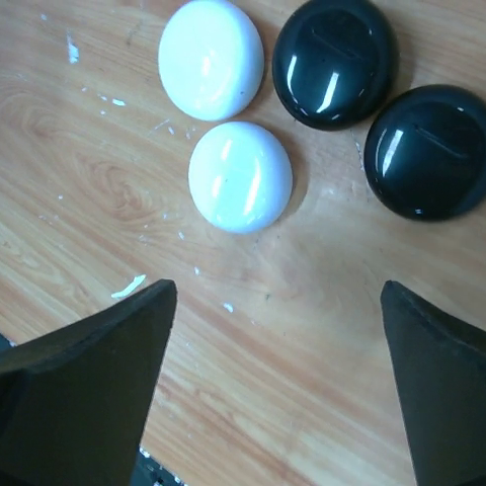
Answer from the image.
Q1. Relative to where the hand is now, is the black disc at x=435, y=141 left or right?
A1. right

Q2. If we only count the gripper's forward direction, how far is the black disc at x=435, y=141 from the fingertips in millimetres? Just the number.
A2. 31

